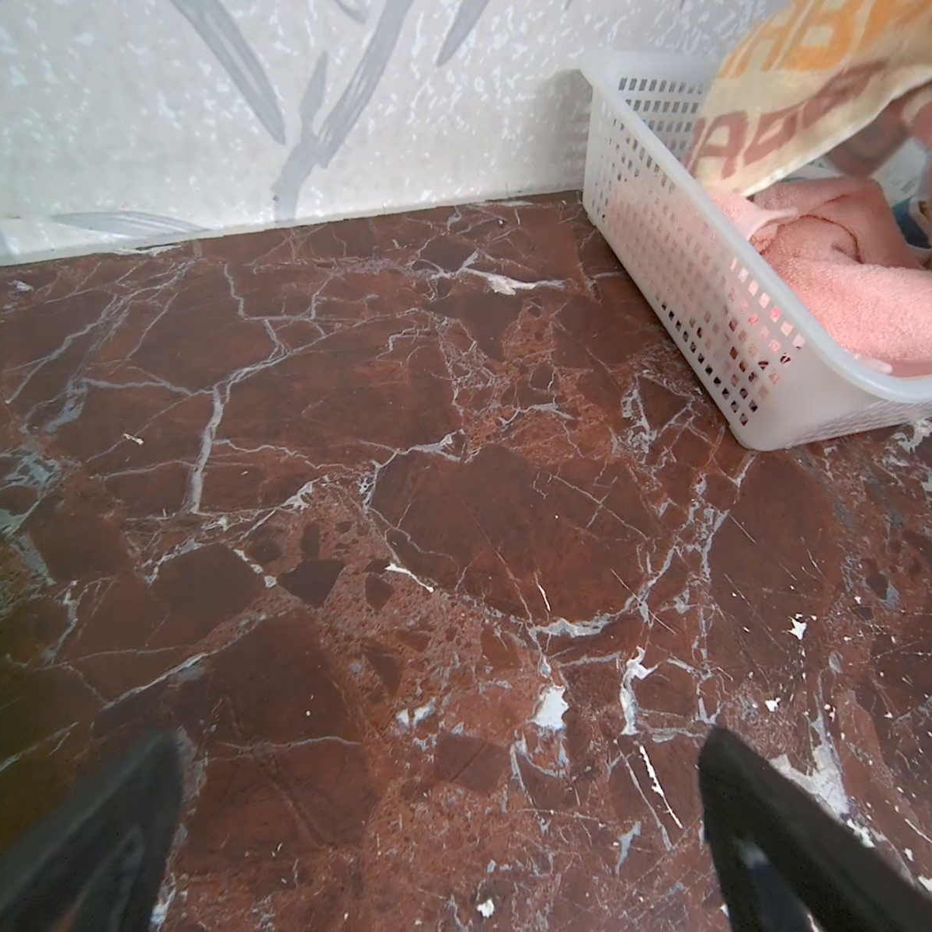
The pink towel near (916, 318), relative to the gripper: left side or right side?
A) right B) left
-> A)
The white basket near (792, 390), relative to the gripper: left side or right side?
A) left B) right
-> B)
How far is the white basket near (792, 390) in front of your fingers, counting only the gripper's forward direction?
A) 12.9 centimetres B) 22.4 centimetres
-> B)
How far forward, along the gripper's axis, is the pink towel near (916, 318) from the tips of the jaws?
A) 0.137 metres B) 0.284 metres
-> B)
